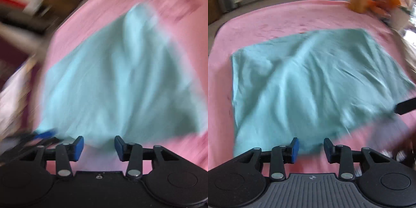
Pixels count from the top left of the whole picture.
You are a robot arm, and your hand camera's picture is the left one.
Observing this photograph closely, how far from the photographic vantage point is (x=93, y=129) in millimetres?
203

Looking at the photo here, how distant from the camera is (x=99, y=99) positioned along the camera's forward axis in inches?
8.57

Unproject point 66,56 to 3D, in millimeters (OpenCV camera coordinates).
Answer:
(-136, -176, 396)

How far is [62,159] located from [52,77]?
1.226ft

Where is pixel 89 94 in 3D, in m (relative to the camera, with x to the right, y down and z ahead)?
(-0.029, -0.020, 0.240)

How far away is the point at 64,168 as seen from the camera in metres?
0.06

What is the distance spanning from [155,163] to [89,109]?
0.17m

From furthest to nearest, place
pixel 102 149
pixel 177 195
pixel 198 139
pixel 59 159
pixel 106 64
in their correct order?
pixel 106 64, pixel 102 149, pixel 198 139, pixel 59 159, pixel 177 195

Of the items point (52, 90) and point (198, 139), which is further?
point (52, 90)

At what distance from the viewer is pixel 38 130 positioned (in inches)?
13.03

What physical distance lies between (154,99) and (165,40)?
114 millimetres

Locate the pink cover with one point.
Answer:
(193,24)

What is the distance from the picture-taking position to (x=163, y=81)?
15.3 centimetres

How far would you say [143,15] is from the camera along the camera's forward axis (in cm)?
21.7

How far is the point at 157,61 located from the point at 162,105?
0.07m

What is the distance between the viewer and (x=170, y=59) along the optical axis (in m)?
0.15

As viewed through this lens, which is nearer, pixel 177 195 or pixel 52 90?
pixel 177 195

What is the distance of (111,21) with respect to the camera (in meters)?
0.29
